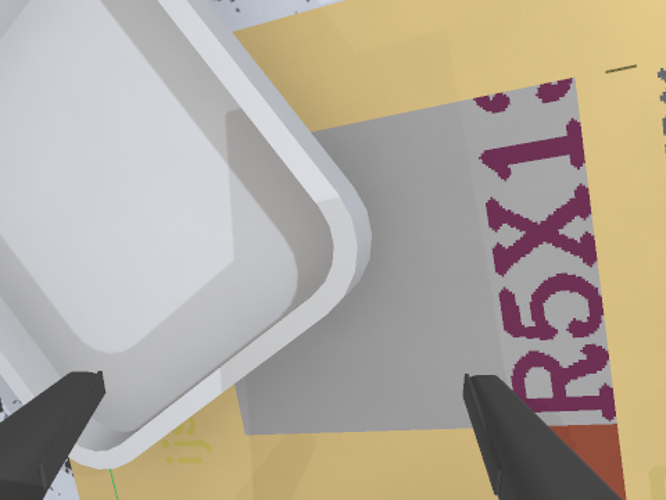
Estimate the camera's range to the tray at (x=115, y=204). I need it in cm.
Roughly 18.3 centimeters
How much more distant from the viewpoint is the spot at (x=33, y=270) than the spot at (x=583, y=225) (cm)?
Roughly 4.9 centimeters
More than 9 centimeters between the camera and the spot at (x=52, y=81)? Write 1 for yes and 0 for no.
1
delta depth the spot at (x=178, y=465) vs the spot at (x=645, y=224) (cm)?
Roughly 5.4 centimeters
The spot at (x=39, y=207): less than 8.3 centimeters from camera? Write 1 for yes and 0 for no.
0
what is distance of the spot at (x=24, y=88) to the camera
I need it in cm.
Roughly 18.5 centimeters
